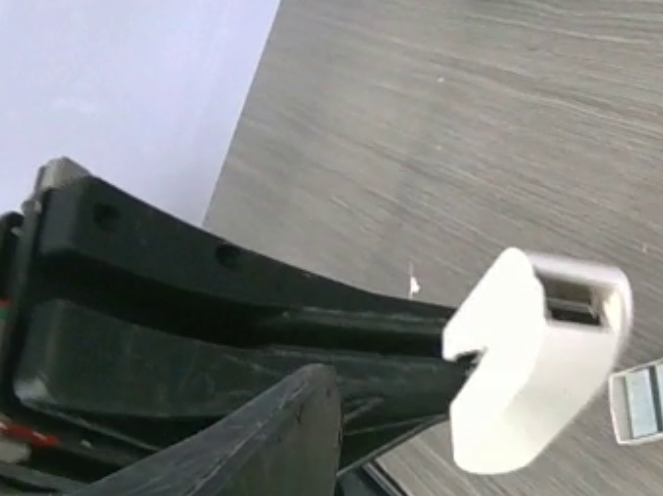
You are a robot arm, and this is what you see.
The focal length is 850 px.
which one closer to camera, the surface at 552,313 or the surface at 216,239?
Answer:
The surface at 552,313.
How far apart are the surface at 552,313 and the surface at 216,239 in real space, point to point, in centimeters?
Answer:
About 9.7 centimetres.
Answer this for the image: the surface at 12,147 closer to the camera than the surface at 71,231?
Answer:
No.
Which is nearer to us in this shot, the surface at 196,71 or the surface at 24,334?
Answer:
The surface at 24,334.
What's the distance from my viewpoint to the surface at 47,63, in centimeters?
Answer:
About 76.1 centimetres.
